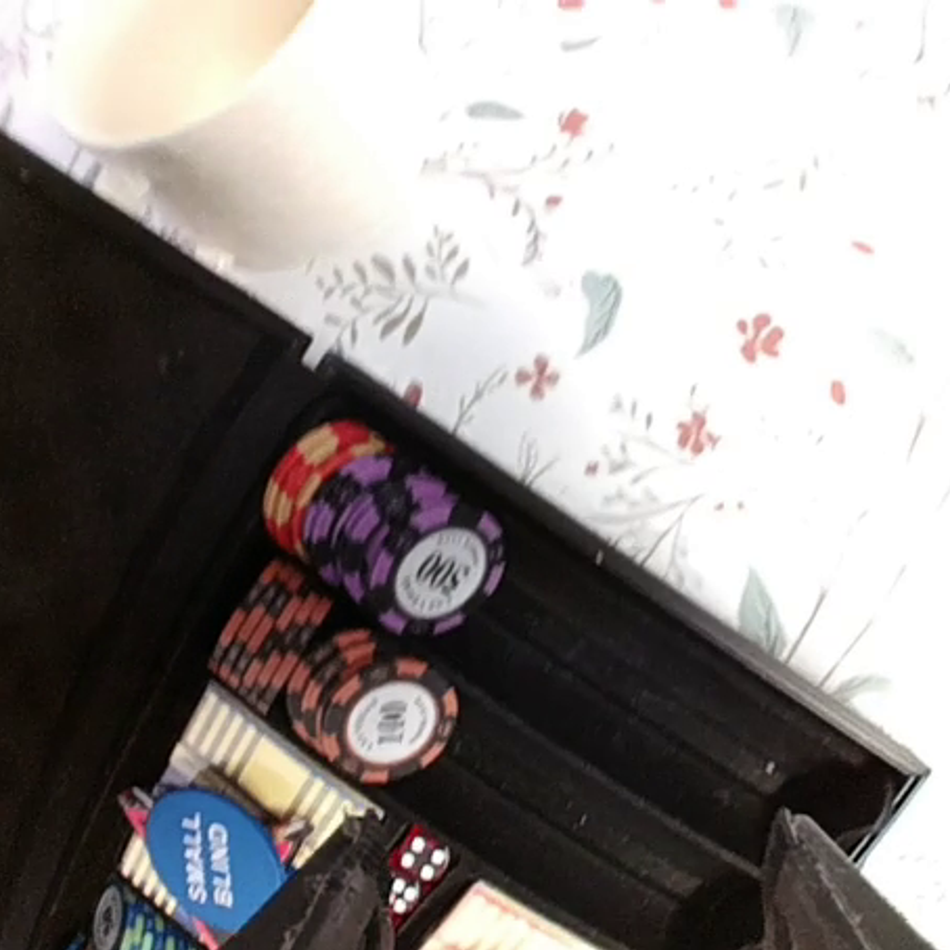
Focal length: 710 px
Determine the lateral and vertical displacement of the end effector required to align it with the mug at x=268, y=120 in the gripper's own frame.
0.073 metres to the left and 0.105 metres up
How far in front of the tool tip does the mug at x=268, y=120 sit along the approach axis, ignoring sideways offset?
0.104 metres
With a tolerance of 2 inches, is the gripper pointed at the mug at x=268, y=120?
No
